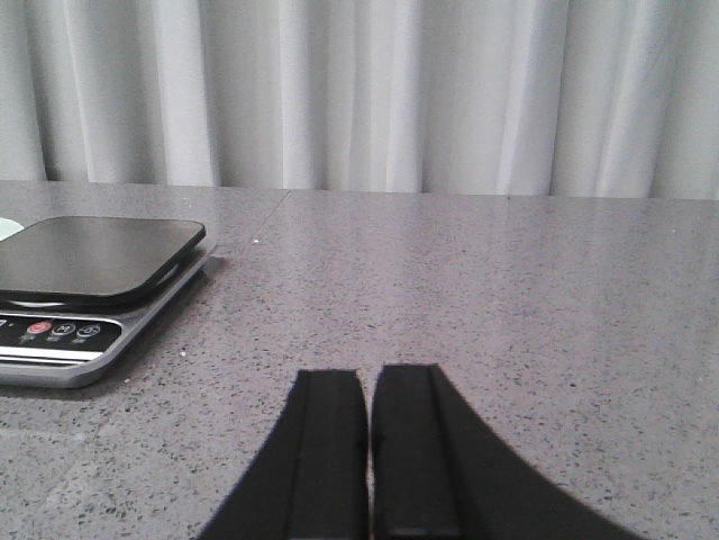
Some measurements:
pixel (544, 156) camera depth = 27.8 in
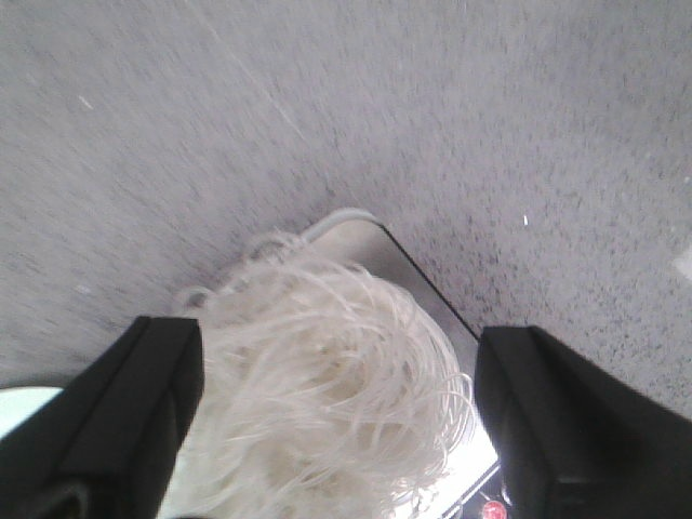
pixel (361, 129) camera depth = 14.0 in
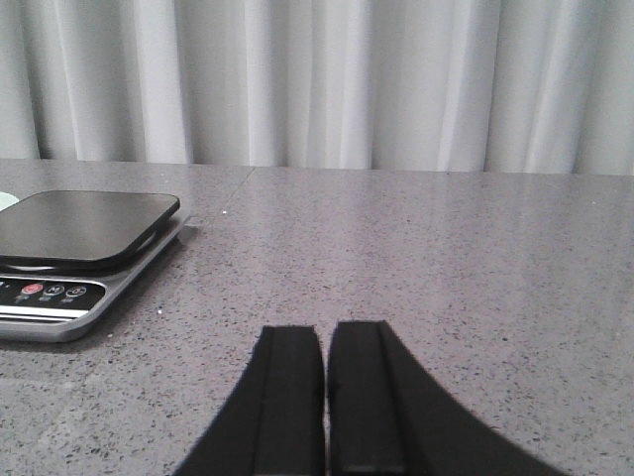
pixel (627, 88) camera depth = 26.4 in
